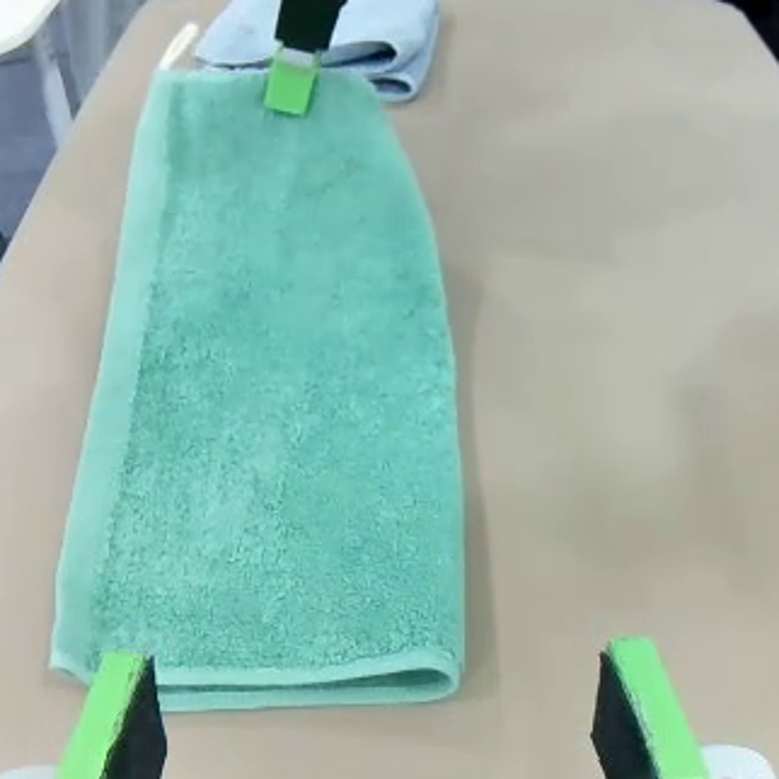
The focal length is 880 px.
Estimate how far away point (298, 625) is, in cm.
36.7
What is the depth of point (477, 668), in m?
0.36
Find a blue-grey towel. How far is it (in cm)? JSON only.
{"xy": [383, 44], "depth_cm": 64.2}
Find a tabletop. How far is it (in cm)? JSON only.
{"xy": [697, 373], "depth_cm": 45.4}
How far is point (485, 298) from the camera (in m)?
0.49
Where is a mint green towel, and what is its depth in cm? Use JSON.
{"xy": [274, 397], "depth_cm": 44.0}
